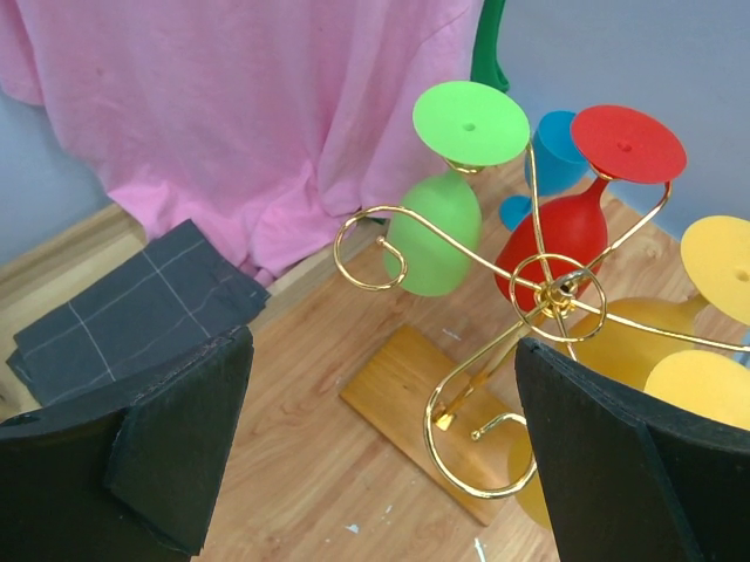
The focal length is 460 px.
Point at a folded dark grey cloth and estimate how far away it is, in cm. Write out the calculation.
Pixel: (129, 310)
Opposite edges: (25, 384), (230, 264)
Apparent size = √((230 − 25)² + (384 − 264)²) = 238 px
Physical size ≈ 24.8 cm
Depth = focal length × physical size / apparent size = 460 × 24.8 / 238 = 47.9 cm
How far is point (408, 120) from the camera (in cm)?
38.2
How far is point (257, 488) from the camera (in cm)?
48.7
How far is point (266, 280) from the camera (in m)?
0.546
